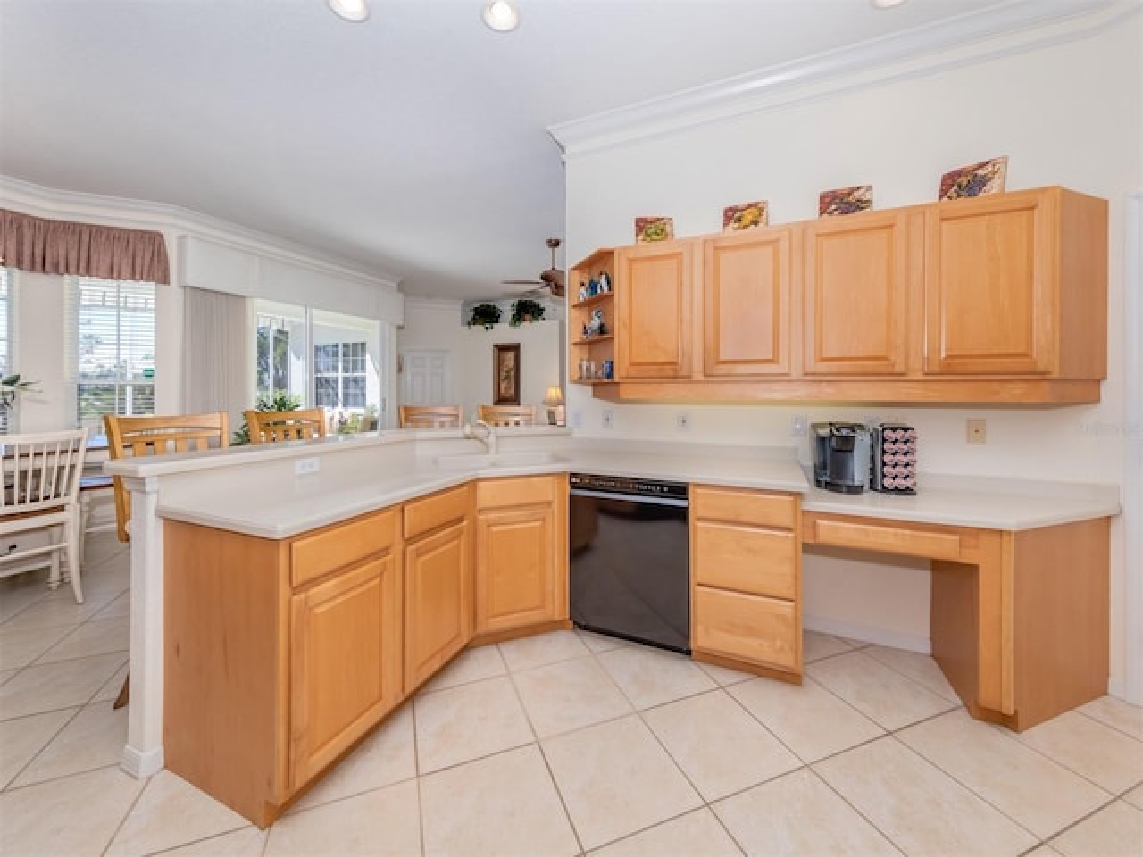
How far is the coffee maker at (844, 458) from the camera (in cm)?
213.3
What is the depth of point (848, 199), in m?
2.31
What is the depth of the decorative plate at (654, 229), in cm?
273.8
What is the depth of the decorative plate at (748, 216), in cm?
252.1
